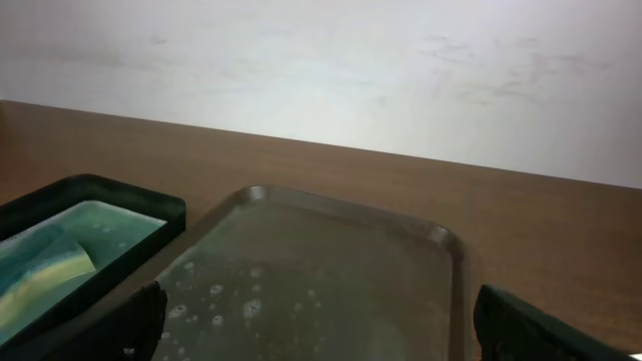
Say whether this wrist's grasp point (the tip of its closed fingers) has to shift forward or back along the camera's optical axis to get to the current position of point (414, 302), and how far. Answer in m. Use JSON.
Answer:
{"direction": "forward", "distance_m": 0.217}

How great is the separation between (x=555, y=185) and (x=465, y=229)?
24.0 cm

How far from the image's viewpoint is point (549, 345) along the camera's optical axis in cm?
6.5

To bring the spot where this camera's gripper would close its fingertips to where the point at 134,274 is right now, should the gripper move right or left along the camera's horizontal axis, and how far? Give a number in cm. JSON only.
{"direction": "left", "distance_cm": 17.9}

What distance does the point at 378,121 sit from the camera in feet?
2.006

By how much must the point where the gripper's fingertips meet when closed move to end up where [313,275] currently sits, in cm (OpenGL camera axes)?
(-0.5, -6.5, -24.4)

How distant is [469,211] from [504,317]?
41.8 centimetres

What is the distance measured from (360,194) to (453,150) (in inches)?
8.89

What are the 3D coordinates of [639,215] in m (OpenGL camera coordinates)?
(0.464, -0.052, -0.466)

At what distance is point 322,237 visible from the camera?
15.60 inches

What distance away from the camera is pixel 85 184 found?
0.424m

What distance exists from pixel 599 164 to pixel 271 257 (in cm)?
56.3

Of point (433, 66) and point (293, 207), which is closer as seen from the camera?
point (293, 207)

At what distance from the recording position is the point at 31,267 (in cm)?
29.9

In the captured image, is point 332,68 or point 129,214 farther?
point 332,68

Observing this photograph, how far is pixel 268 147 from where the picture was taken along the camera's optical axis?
0.630 meters

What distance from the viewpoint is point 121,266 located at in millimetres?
305

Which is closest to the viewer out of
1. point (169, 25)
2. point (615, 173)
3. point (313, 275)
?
point (313, 275)

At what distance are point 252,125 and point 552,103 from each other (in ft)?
1.785

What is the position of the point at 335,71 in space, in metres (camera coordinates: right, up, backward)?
(0.032, 0.196, -0.592)

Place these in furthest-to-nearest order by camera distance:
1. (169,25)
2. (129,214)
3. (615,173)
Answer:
(169,25), (615,173), (129,214)

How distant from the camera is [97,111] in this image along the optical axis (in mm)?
788

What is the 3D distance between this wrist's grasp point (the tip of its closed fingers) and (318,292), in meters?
0.236

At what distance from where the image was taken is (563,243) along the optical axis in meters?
0.403

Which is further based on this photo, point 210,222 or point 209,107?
point 209,107

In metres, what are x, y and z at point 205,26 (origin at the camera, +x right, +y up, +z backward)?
(-0.217, 0.293, -0.621)

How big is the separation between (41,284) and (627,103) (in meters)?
0.780
